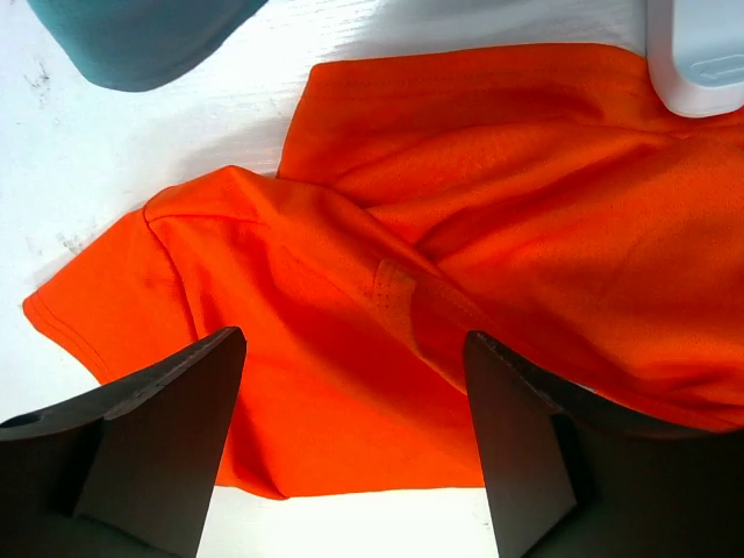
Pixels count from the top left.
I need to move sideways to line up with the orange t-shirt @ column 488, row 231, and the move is 6 cm to the right.
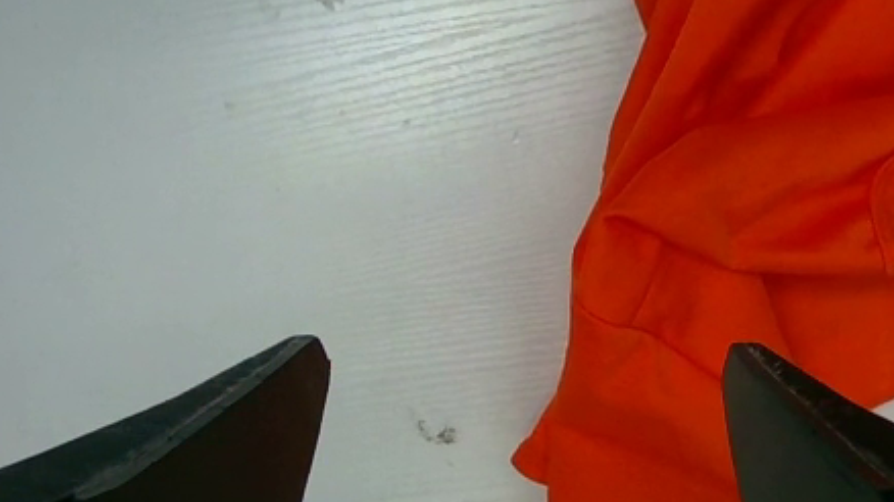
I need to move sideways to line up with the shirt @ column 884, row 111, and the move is 12 cm to the right.
